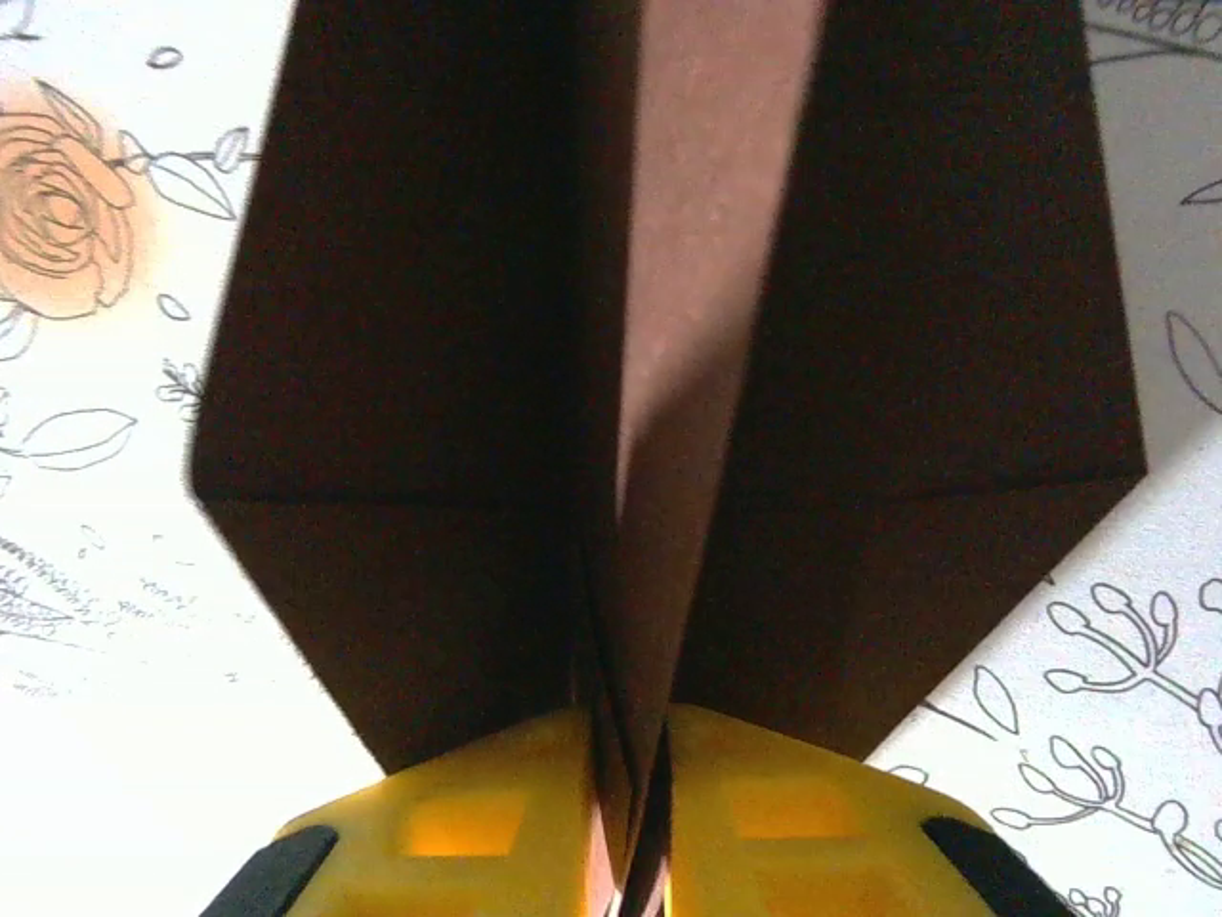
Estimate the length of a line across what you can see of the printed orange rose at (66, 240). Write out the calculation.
Actual size ≈ 2.5 cm
Edges: (66, 127), (66, 318)
Size in the image = 318 − 127 = 191 px
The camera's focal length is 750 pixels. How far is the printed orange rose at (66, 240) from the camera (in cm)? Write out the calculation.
Depth = focal length × actual size / size in the image = 750 × 2.5 / 191 = 9.8 cm
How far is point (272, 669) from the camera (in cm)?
11.5
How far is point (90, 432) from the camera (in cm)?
10.6
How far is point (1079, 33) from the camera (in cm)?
7.3
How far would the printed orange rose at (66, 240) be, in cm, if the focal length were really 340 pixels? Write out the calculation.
Depth = focal length × actual size / size in the image = 340 × 2.5 / 191 = 4.5 cm
